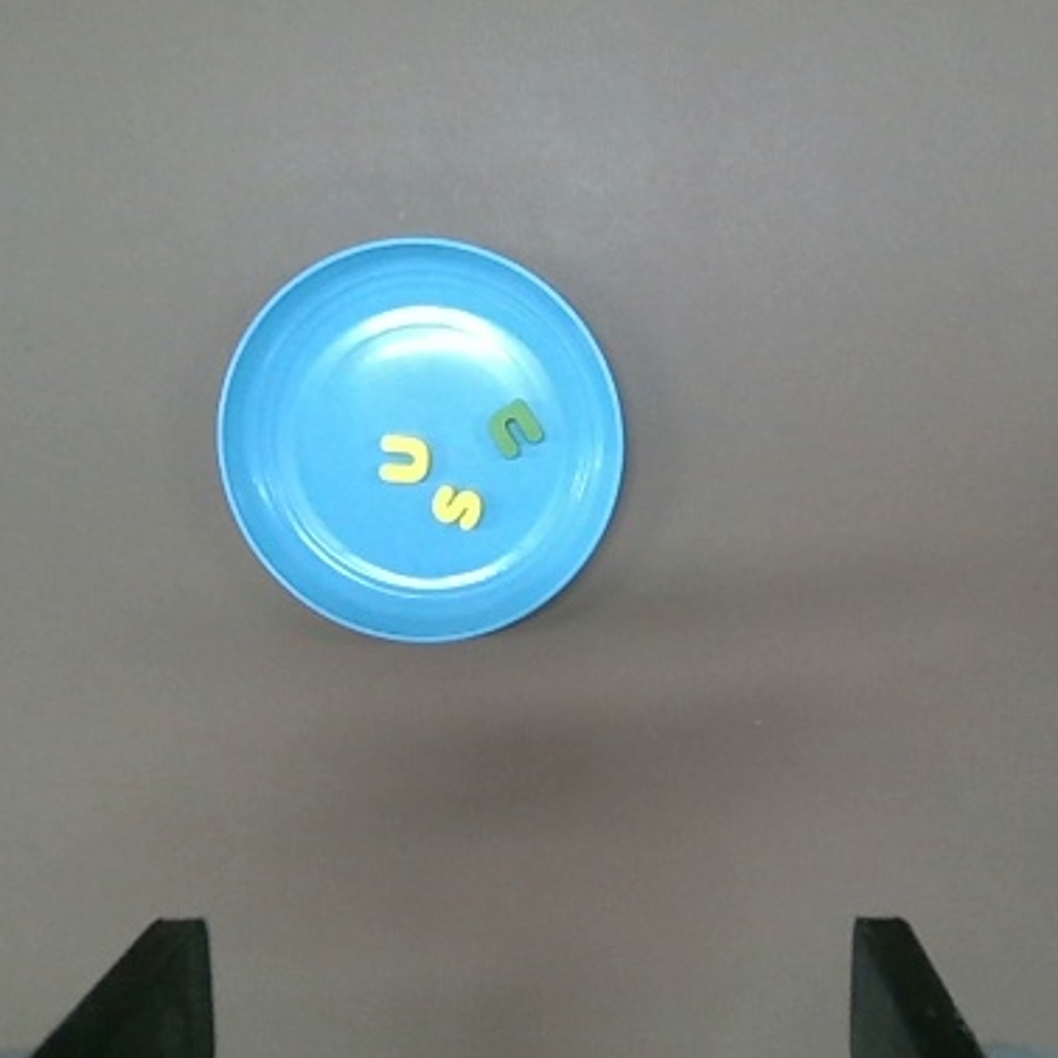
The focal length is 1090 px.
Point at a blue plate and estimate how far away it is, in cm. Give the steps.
Location: (273, 453)
Edge pixels: (217, 440), (624, 440)
Apparent span = 624 - 217 = 407 px
Actual span ≈ 19.9 cm
Depth = focal length · actual span / apparent span = 1090 · 19.9 / 407 = 53.3 cm
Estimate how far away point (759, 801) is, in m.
0.590
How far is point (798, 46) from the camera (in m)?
0.526
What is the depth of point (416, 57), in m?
0.524
